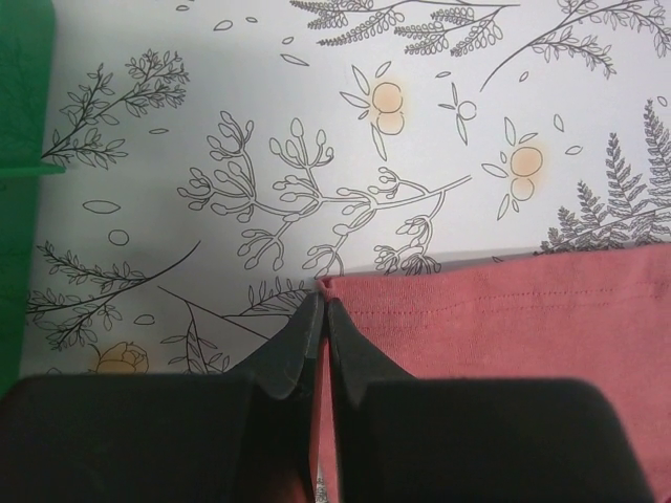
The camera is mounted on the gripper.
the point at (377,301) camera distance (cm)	15.3
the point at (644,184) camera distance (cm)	16.0
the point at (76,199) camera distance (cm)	13.3
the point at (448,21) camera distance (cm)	13.6
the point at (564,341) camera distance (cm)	17.0
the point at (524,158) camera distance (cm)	15.1
